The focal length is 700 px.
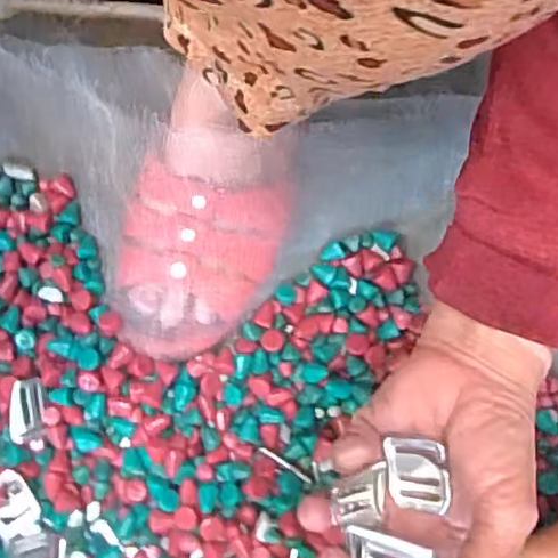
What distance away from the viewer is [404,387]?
0.33m

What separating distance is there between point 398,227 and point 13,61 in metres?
0.28

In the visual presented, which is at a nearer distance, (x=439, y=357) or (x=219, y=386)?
(x=439, y=357)

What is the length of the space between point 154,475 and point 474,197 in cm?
25.3

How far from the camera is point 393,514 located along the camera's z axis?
331 mm

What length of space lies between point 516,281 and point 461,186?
0.05 meters

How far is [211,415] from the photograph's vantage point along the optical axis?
447mm

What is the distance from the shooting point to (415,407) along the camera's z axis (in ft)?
1.07

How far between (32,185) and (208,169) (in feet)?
0.44

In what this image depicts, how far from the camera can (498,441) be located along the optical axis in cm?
30.1

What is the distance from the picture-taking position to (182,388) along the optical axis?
0.43 metres

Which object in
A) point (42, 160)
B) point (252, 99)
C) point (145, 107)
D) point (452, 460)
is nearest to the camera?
point (252, 99)

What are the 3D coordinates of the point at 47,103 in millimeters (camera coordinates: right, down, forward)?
(-156, -118, 456)

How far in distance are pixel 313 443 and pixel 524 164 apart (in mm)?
219

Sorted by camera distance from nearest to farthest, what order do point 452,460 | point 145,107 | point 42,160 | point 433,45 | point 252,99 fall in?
point 433,45 → point 252,99 → point 452,460 → point 145,107 → point 42,160

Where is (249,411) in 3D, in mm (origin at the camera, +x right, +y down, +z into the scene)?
(-20, 86, 450)

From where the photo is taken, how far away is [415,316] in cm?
46.7

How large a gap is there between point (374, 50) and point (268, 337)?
29.6cm

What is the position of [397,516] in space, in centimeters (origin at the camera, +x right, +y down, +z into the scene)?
(5.5, 11.1, 33.0)

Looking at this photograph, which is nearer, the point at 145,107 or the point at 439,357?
the point at 439,357

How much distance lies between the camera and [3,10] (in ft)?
1.58

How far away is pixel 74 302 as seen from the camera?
0.44 metres

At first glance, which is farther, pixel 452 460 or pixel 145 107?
pixel 145 107
